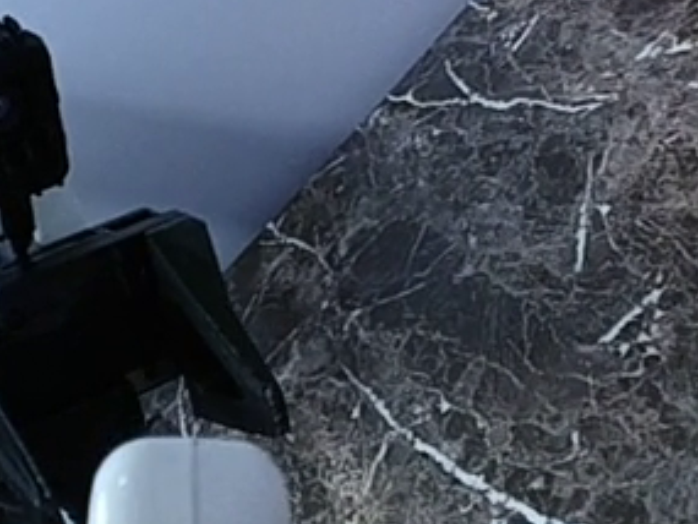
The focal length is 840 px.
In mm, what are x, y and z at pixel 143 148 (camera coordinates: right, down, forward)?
(-190, -105, 755)

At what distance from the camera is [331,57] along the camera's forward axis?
78.1cm

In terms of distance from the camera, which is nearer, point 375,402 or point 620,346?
point 620,346

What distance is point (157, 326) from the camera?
255 millimetres

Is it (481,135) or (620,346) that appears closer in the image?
(620,346)

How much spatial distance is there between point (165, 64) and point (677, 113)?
1.517 ft

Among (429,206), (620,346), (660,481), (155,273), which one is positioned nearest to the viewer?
(155,273)

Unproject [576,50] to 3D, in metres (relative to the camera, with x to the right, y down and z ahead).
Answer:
(0.166, -0.146, 0.576)

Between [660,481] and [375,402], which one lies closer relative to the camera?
[660,481]

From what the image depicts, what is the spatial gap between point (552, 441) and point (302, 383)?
224 millimetres

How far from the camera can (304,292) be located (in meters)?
0.645

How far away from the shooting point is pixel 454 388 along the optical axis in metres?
0.461

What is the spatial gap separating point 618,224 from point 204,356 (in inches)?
11.49

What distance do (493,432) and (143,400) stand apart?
0.672 ft

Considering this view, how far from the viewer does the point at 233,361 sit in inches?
8.33

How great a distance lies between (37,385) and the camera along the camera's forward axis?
25.0 centimetres

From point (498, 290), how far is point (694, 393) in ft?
0.528

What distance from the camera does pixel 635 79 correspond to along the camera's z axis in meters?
0.507

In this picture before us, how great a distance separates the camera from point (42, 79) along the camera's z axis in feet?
0.729

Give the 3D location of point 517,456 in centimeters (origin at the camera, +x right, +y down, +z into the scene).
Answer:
(8.3, 9.3, 39.6)

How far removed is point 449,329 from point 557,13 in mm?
286

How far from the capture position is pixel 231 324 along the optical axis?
8.63 inches

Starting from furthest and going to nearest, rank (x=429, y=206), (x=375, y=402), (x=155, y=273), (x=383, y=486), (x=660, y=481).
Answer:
(x=429, y=206) → (x=375, y=402) → (x=383, y=486) → (x=660, y=481) → (x=155, y=273)
